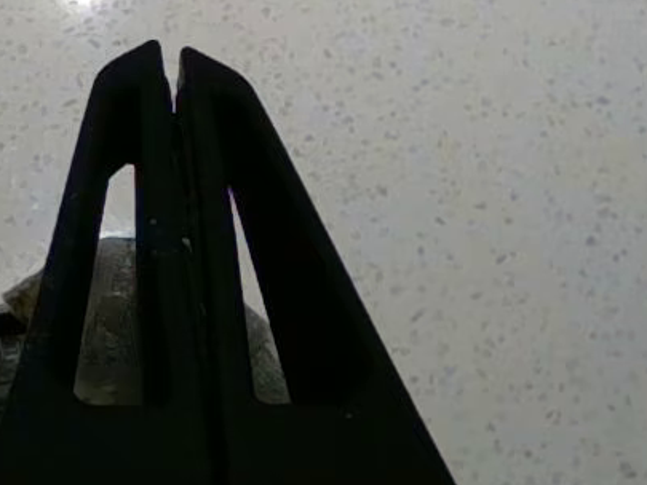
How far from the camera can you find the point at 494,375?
391 millimetres

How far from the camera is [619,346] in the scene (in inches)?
15.89

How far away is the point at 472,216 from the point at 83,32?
164 millimetres

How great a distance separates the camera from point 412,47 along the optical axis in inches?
16.84

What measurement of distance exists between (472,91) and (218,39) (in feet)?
0.332

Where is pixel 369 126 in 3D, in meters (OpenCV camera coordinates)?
(0.016, -0.045, 0.412)

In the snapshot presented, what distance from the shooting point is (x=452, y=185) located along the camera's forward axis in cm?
41.1

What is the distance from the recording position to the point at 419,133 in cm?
41.6

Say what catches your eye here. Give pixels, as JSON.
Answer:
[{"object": "pale tea bag", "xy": [111, 332]}]

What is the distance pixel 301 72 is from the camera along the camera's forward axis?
0.414m

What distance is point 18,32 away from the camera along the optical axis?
39.4cm

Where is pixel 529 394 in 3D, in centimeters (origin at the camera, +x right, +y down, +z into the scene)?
(6.7, 5.2, 39.1)

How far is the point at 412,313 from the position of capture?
39.1 centimetres

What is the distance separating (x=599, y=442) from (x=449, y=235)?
0.085 m
